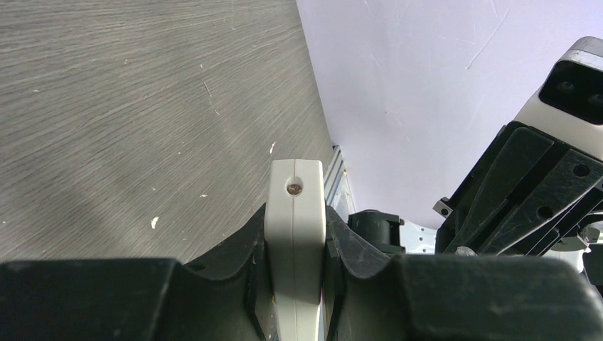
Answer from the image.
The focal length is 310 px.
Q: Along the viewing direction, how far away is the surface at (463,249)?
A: 18.9 cm
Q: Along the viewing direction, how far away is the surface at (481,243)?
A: 19.3 cm
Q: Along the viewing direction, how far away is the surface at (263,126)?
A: 43.7 cm
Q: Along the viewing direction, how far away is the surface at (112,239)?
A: 21.8 cm
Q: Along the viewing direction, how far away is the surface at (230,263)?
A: 7.5 cm
